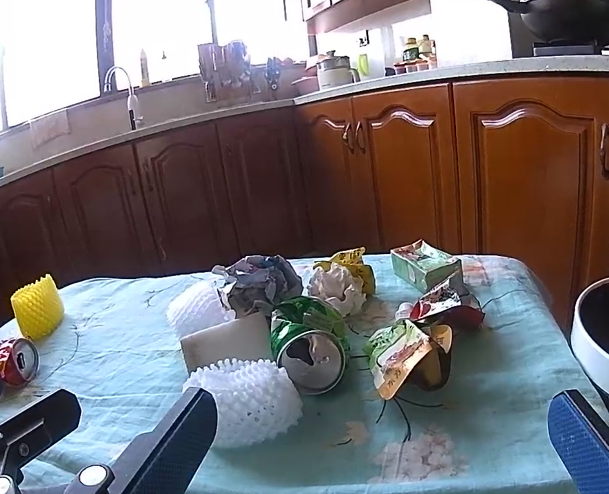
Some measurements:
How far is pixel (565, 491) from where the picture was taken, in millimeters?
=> 153mm
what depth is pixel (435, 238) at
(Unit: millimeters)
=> 1124mm
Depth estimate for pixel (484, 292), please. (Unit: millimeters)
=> 383mm
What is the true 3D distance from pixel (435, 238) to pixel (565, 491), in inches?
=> 39.9in
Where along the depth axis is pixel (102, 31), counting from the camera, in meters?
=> 1.697m
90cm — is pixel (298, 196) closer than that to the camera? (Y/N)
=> N
